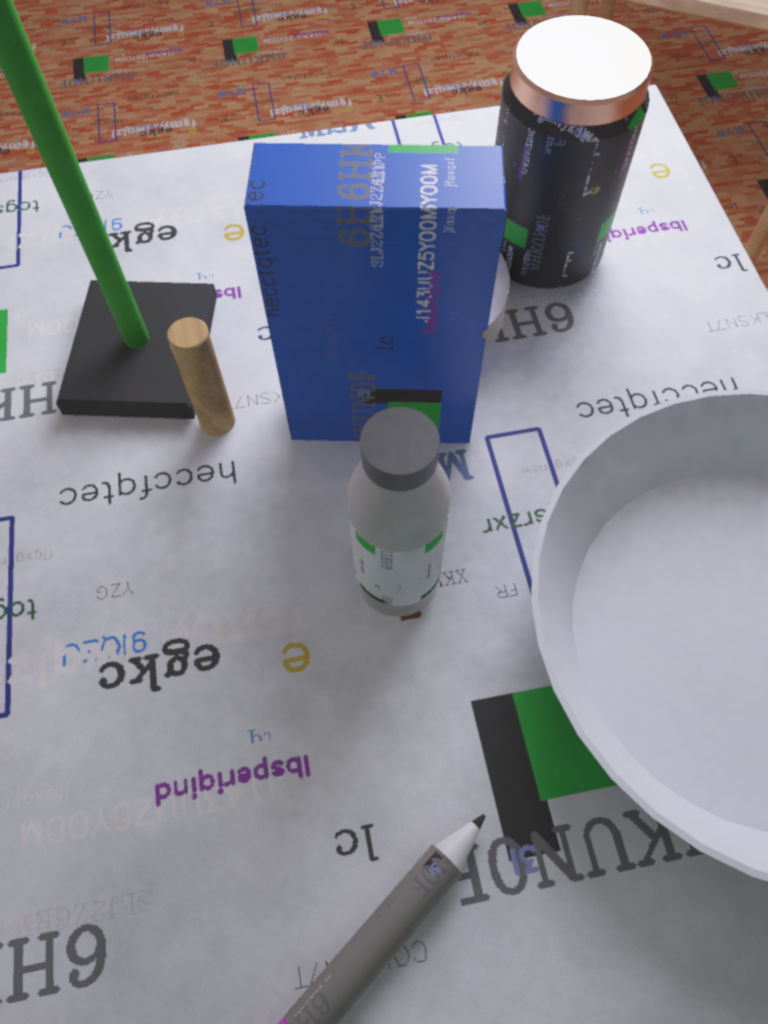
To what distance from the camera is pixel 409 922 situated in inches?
13.14

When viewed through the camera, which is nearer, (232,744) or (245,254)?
(232,744)

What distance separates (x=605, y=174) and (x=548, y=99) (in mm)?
55

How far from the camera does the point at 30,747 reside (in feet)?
1.259

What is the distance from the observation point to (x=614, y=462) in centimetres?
41.8

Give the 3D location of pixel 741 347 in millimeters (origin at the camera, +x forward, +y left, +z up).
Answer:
(490, -217, 100)

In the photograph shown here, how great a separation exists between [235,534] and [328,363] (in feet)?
0.350

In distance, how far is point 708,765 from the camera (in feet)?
1.225

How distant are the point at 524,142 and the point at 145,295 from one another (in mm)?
238

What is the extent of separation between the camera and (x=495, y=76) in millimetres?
1722

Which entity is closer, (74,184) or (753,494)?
(74,184)

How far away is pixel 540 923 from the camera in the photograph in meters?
0.348

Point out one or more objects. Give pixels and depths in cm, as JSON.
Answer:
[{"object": "bottle", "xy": [398, 512], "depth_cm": 32.0}, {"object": "jar", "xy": [568, 144], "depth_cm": 41.3}]

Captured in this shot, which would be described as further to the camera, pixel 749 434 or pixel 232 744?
pixel 749 434

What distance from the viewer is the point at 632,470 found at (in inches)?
16.82

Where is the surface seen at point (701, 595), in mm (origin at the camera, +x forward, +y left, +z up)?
(412, -162, -43)

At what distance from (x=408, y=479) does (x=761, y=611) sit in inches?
8.61

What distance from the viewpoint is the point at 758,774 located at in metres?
0.371
